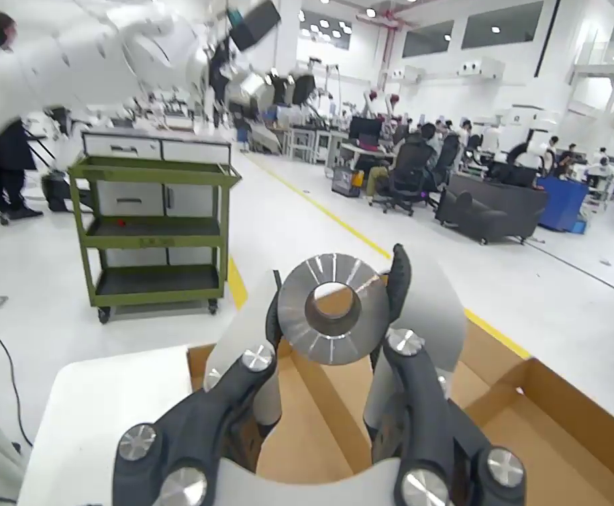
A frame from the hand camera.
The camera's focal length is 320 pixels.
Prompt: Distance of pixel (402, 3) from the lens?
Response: ~670 centimeters

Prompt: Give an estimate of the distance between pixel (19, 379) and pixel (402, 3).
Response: ~852 centimeters

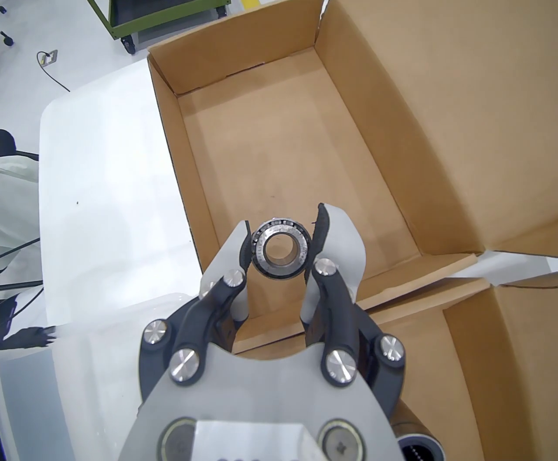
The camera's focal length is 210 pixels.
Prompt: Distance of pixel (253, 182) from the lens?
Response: ~24 centimeters

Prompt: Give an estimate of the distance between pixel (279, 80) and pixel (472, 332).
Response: ~34 centimeters

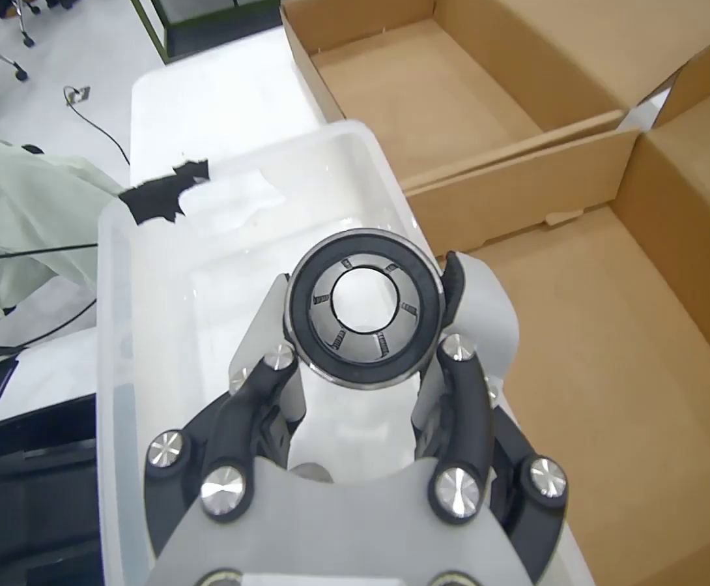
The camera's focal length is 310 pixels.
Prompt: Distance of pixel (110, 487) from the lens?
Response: ~14 centimeters

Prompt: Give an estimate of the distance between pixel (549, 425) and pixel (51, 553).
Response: ~71 centimeters

